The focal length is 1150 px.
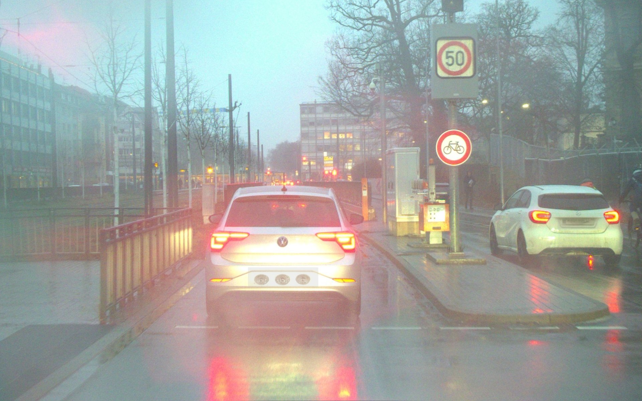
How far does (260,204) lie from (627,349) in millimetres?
6841

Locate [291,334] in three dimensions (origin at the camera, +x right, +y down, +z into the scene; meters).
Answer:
(-0.30, 1.34, 11.62)

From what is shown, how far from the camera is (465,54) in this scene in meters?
18.9

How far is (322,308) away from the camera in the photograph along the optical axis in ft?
38.1

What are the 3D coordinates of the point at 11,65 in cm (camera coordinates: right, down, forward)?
(-244, -105, 903)

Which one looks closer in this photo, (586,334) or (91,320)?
(586,334)

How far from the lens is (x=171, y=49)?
113ft

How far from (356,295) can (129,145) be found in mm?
13739

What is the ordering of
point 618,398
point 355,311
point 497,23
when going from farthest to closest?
point 497,23 → point 355,311 → point 618,398

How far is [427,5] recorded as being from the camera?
18867 mm

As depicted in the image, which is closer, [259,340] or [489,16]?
[259,340]

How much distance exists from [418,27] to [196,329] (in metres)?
8.85

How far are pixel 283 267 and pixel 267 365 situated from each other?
39.4 inches

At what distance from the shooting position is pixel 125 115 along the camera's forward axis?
24249 mm

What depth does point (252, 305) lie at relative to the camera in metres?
11.5

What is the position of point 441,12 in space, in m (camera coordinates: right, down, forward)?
(1.98, -3.07, 18.85)

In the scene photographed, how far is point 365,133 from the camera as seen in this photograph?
19127 millimetres

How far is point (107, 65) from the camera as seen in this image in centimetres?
2426

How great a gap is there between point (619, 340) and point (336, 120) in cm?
1405

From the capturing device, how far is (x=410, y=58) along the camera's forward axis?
1901 centimetres

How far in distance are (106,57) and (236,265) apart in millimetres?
13552

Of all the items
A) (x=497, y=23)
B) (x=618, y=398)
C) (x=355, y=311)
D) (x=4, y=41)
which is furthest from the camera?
(x=497, y=23)

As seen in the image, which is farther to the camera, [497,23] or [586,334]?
[497,23]
